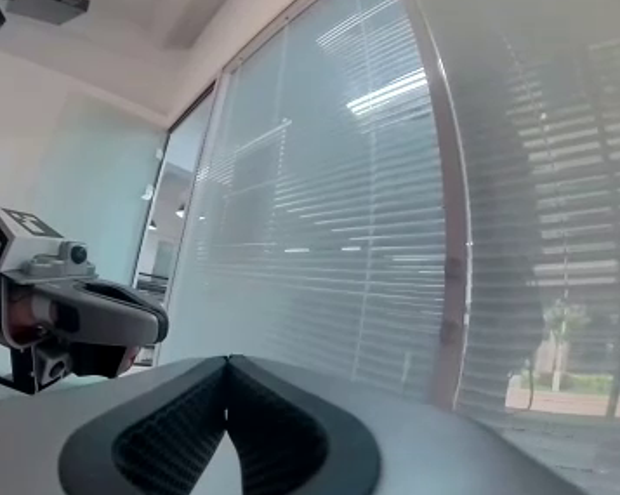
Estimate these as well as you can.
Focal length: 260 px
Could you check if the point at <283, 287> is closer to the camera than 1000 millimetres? Yes
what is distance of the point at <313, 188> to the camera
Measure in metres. 0.733 metres
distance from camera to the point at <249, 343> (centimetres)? 75.5 centimetres
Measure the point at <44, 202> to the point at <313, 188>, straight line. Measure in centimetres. 187.2 centimetres
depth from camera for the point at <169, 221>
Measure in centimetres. 188.2 centimetres
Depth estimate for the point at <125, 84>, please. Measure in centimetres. 166.1 centimetres
